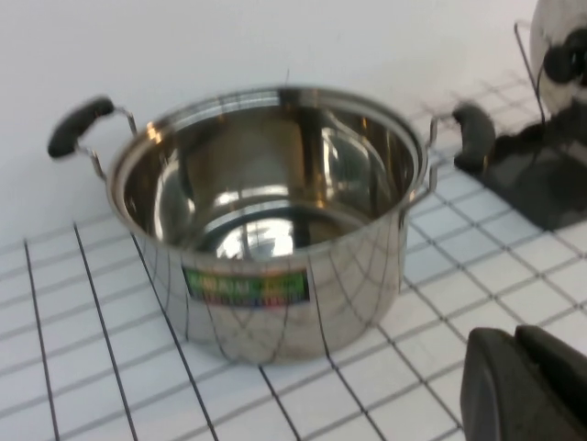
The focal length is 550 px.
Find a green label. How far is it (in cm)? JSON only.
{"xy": [286, 288], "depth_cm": 33.9}
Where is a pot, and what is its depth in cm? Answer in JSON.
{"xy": [263, 201], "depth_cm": 52.0}
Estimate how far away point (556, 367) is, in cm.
9.3
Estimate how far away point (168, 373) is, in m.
0.406
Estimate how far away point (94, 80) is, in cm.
50.8
